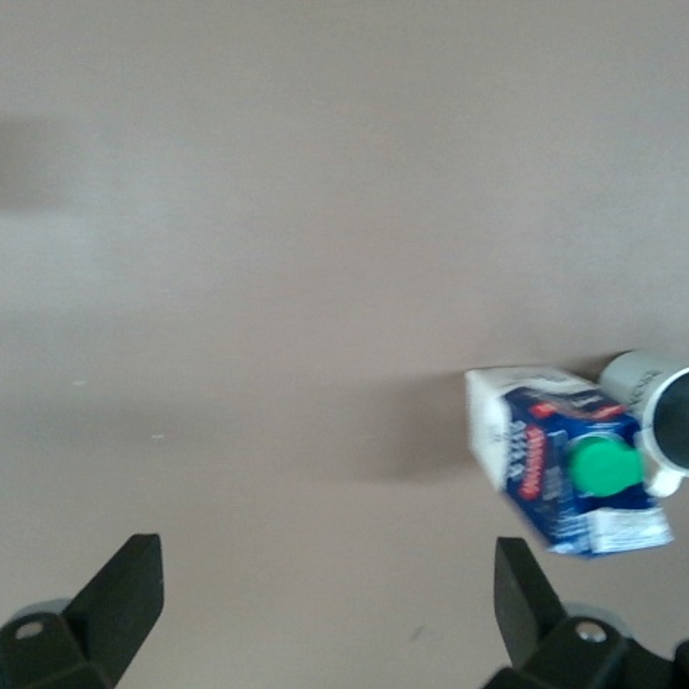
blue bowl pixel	Blue bowl not found
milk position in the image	column 558, row 456
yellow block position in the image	No yellow block in view
